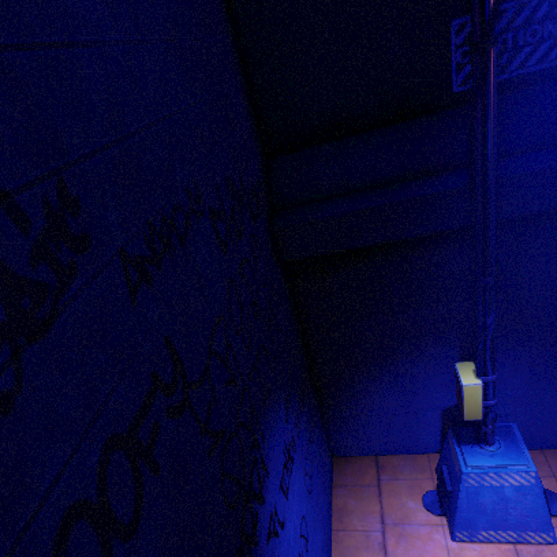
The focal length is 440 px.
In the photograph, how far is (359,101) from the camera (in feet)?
16.0

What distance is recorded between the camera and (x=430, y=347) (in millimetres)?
5603

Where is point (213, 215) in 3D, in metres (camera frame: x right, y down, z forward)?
(-0.46, -0.43, 3.06)

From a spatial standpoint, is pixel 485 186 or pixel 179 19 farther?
pixel 485 186

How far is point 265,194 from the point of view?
4907mm

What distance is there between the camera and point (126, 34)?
2220mm

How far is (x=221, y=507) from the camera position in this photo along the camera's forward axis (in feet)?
7.54

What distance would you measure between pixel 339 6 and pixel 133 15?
2.81 meters

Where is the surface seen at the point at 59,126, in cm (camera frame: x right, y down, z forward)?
(-78, -54, 154)

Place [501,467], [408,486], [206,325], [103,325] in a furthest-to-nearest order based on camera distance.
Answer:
1. [408,486]
2. [501,467]
3. [206,325]
4. [103,325]

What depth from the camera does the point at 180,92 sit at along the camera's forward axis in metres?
2.84

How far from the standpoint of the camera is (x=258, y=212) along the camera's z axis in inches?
175

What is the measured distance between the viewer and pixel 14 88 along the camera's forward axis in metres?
1.35

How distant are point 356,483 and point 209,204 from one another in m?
4.94

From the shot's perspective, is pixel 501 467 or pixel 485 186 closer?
pixel 485 186

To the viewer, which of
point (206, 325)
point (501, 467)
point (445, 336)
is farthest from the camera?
point (445, 336)

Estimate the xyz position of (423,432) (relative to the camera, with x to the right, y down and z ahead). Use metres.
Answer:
(2.01, 2.18, 6.24)

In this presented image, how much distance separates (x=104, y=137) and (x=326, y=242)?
3239mm

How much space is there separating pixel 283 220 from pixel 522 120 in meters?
2.36

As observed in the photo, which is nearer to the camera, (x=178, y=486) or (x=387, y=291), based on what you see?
(x=178, y=486)

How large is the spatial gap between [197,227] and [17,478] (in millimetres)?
1874

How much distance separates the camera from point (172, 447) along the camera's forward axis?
189 centimetres

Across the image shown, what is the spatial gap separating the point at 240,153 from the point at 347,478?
4785 millimetres
